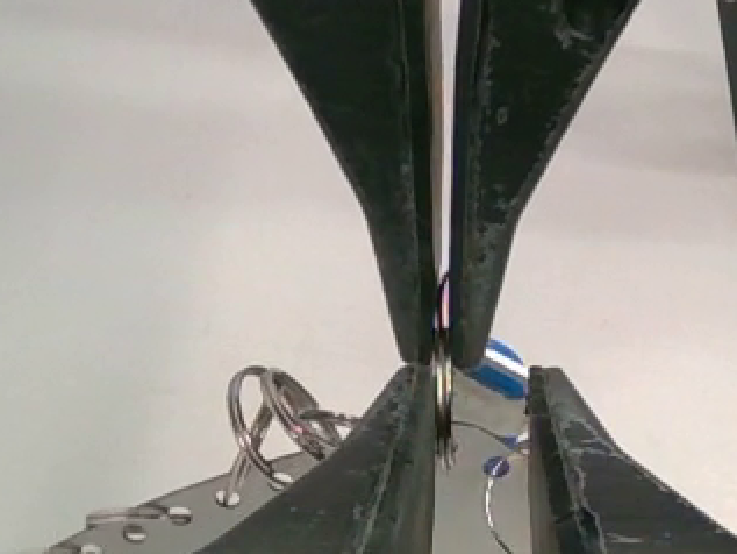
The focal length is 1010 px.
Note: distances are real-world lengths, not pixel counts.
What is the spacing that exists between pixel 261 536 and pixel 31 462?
0.26m

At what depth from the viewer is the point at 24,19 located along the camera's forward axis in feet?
1.64

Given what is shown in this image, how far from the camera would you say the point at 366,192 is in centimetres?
12.9

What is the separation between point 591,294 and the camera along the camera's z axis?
1.236 feet

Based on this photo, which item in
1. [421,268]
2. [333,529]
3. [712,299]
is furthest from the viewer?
[712,299]

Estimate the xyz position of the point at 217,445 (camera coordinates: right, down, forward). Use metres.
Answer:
(-0.047, 0.054, 0.329)

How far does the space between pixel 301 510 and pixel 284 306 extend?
279 millimetres

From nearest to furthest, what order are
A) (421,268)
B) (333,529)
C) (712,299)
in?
(333,529) → (421,268) → (712,299)

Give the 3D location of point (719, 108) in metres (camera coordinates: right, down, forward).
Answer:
(0.168, -0.081, 0.462)

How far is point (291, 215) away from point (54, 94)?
13.2 centimetres

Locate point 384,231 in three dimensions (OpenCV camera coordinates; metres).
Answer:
(0.003, -0.006, 0.135)

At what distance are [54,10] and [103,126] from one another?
9.7 centimetres

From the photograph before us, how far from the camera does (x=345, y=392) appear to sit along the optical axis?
34.5cm

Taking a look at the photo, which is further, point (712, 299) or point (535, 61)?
point (712, 299)

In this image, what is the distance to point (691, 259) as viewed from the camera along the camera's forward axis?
1.278 feet

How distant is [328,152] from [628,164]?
13.0cm

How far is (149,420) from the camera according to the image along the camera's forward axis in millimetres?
337

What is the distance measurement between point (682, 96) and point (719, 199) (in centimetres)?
7.4

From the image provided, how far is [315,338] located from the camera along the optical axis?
0.36 m

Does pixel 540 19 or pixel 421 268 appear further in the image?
pixel 421 268

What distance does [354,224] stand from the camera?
15.81 inches

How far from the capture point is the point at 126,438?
332mm

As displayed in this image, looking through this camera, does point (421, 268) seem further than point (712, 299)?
No
